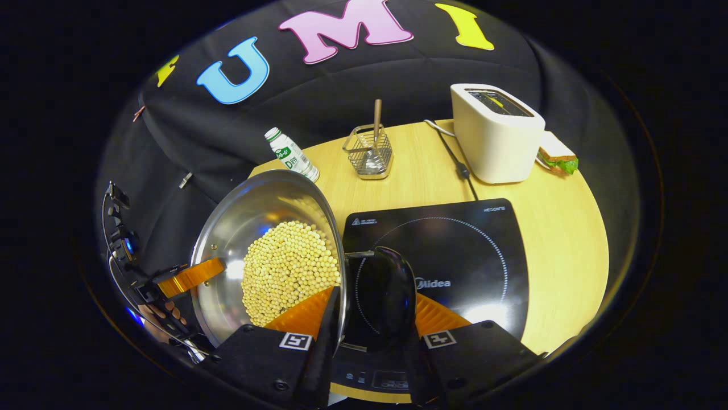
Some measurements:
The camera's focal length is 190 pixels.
The surface at <317, 122> lies at roughly 666 mm from the camera.
In this image, the depth of the surface at <455, 329> is roughly 60 mm.
From where the picture was taken, the surface at <311, 143> is about 758 mm away.
From the lens, the surface at <425, 111> is about 611 mm away.
From the lens, the surface at <249, 314> is about 176 mm away.
Between the surface at <383, 184> and the surface at <365, 99>, the nearer to the camera turns out to be the surface at <383, 184>.
